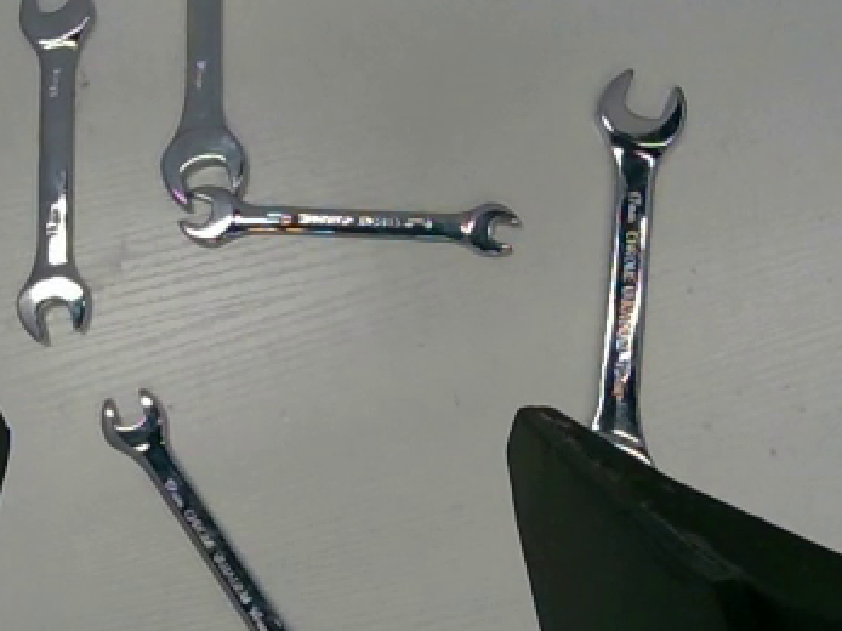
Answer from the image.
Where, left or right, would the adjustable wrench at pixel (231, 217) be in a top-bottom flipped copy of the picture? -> left
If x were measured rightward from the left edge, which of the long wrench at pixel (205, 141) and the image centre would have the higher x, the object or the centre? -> the centre
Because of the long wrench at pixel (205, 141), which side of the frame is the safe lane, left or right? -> right
